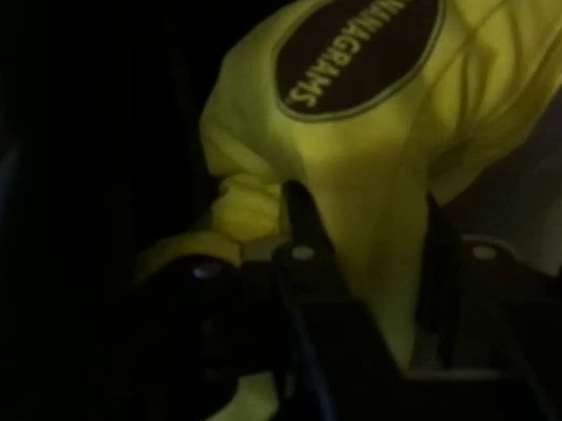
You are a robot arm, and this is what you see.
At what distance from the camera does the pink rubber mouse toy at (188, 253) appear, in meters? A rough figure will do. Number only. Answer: not in this picture
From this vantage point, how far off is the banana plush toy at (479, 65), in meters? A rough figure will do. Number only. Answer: 0.15
